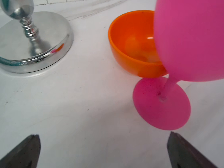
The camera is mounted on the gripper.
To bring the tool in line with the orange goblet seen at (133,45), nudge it right.
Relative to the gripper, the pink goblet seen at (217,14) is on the right.
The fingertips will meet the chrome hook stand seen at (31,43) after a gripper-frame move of 5 in to the left, 1 in up and 6 in forward.
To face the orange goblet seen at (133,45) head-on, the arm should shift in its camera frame up.
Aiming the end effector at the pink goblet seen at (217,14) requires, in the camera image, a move up.
